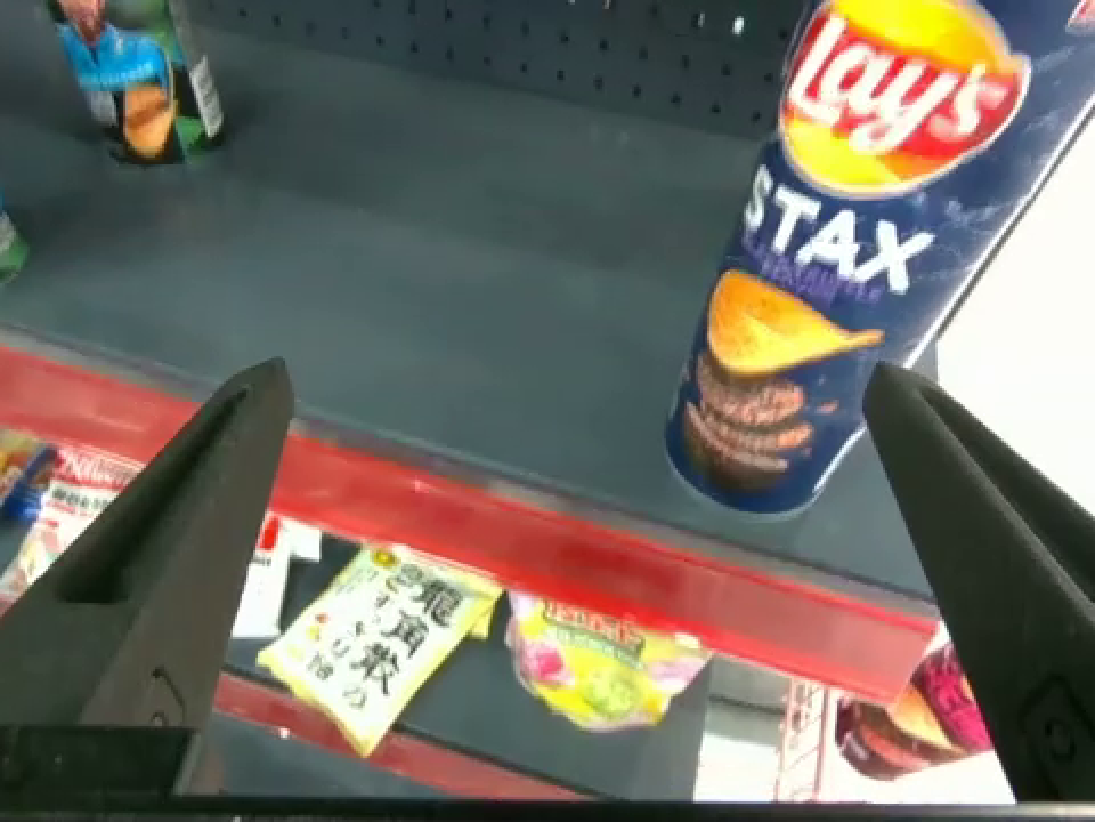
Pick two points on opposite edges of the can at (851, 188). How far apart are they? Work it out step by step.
Physical size ~ 6.2 cm
Endpoints: (774, 135), (975, 275)
Apparent size = sqrt((975 - 774)**2 + (275 - 135)**2) = 245 px
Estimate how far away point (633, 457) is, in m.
0.299
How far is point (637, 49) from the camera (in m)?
0.447
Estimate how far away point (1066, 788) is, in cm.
7.6
